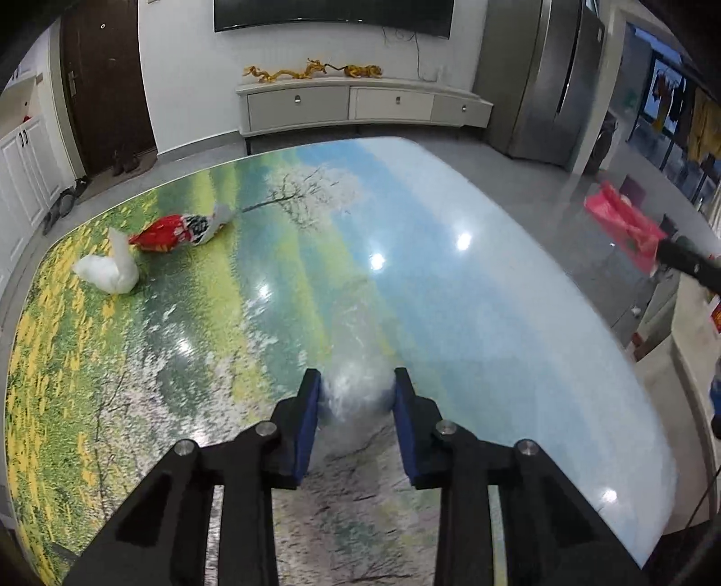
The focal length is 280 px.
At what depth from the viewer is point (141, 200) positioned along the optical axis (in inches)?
9.71

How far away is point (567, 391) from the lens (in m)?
0.141

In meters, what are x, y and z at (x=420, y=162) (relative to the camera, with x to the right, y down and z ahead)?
(0.081, -0.180, 0.312)

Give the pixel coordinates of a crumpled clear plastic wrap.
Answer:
[356,390]

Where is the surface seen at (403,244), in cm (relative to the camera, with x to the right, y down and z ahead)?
(3.6, -4.6, 21.1)

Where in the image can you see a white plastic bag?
(108, 268)

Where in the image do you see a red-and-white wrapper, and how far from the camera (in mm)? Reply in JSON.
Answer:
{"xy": [180, 230], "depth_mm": 179}

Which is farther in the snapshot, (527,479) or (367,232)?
(367,232)

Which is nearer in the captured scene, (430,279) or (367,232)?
(430,279)

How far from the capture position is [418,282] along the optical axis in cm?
18.8

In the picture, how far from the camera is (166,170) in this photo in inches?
50.81

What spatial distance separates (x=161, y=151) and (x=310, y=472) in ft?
6.801

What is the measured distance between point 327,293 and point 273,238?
0.234 feet

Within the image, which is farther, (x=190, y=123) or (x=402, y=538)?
(x=190, y=123)

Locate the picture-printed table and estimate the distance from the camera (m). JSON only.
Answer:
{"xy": [496, 325], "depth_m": 0.171}

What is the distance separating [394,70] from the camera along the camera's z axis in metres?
1.427

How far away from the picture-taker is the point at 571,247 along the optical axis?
42.22 inches

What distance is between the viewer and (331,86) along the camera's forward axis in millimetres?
1206

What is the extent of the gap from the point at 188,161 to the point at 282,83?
0.767 meters

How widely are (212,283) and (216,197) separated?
124mm

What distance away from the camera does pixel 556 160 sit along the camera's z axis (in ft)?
5.969
